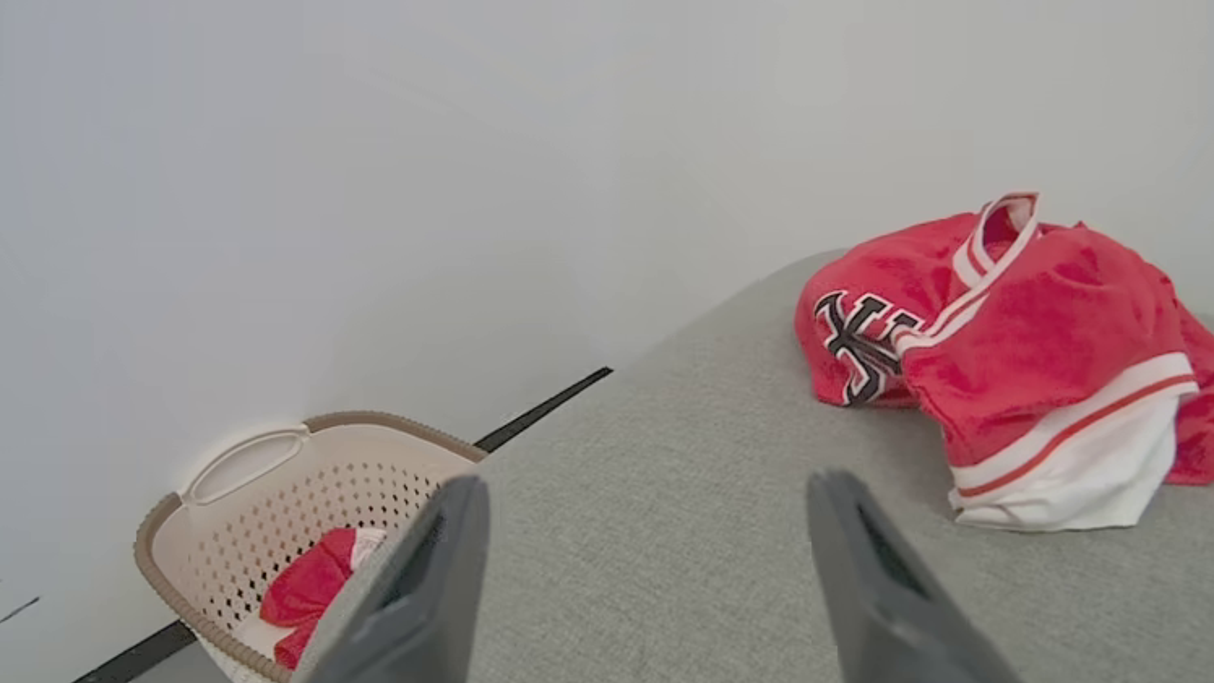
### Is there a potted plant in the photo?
No, there is not.

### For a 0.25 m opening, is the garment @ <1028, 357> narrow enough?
Yes

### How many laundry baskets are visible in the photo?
There is one laundry basket visible.

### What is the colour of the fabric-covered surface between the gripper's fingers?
It is grey.

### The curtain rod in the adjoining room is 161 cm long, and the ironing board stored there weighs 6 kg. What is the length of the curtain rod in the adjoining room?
The curtain rod is 161 cm long.

